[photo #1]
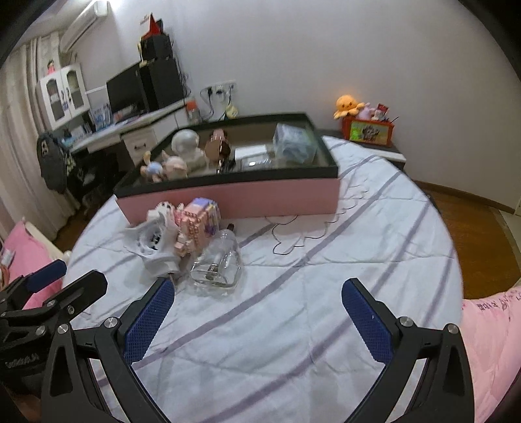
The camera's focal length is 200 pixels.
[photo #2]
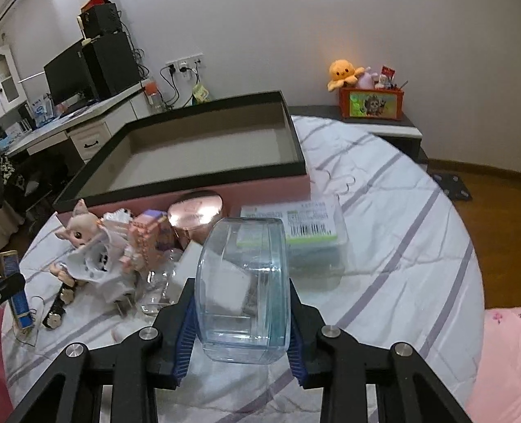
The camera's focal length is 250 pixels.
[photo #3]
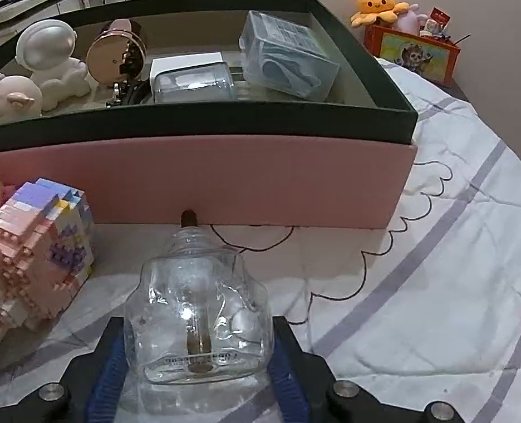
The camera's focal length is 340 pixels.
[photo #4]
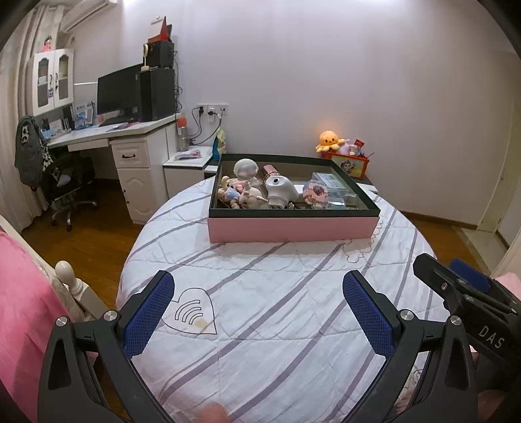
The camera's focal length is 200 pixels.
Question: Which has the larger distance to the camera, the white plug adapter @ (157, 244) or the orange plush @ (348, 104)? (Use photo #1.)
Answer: the orange plush

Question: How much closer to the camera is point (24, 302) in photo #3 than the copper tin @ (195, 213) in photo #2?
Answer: 3.7 inches

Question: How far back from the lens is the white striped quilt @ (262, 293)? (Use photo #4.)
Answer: 9.1 inches

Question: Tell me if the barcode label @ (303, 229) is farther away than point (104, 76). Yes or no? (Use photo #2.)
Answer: no

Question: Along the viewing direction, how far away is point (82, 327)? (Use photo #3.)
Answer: 4.4 inches

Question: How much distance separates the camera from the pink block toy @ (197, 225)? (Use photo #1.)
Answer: 6.9 inches

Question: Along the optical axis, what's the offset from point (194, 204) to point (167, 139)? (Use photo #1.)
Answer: 6.5 inches

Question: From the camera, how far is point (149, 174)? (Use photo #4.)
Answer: 44.2 inches

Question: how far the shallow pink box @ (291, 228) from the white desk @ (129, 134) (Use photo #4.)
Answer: 46.5 inches

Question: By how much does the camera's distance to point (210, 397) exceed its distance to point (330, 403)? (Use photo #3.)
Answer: 1.0 inches

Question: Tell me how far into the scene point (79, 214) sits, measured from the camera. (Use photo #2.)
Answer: 7.9 inches

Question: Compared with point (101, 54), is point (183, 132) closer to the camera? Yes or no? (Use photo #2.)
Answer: yes

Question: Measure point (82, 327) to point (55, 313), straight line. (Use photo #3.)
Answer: 0.5 inches

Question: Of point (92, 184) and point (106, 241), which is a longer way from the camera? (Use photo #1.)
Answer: point (92, 184)

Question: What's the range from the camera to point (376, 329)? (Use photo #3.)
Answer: 4.7 inches

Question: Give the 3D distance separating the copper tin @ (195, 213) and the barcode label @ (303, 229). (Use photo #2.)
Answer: 3.2 inches

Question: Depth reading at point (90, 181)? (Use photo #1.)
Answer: 51.3 inches

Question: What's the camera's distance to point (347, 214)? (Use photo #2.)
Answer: 8.8 inches

